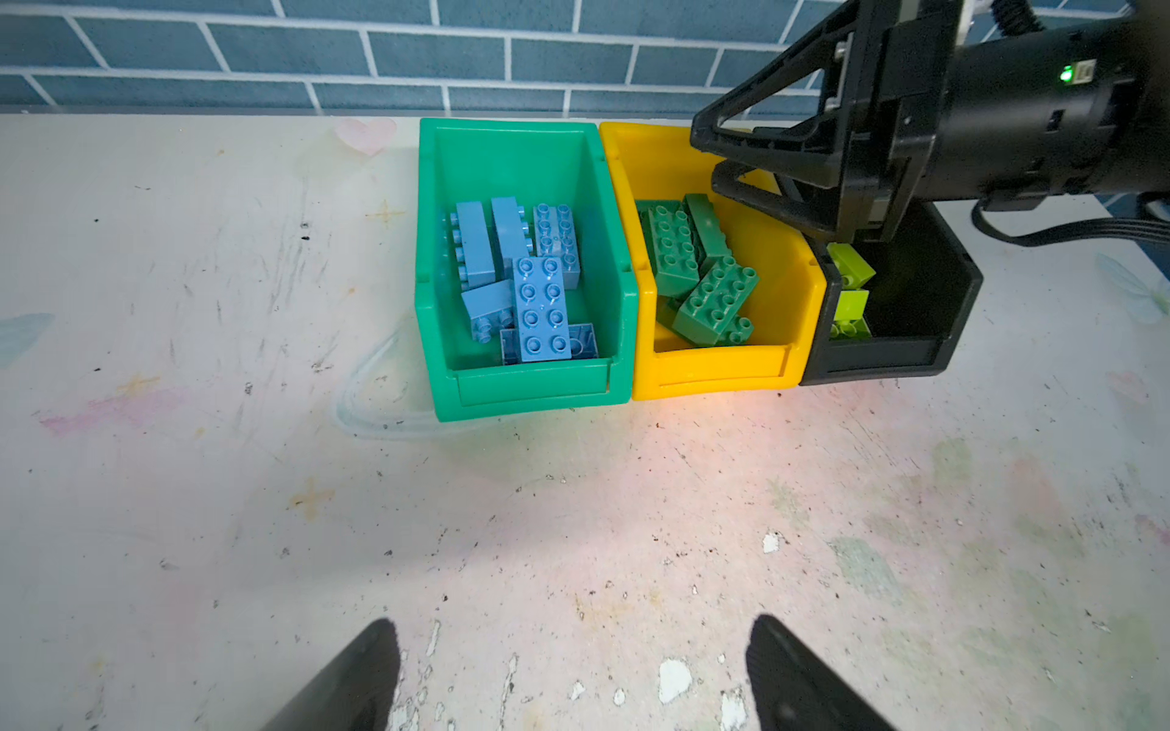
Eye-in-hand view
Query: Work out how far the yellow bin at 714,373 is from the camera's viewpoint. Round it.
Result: Roughly 27 cm
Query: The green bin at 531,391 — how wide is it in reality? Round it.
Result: Roughly 12 cm
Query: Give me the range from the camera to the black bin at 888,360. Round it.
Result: Roughly 29 cm
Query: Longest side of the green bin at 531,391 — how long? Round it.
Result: Roughly 19 cm
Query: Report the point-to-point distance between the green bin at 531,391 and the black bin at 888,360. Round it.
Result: Roughly 26 cm
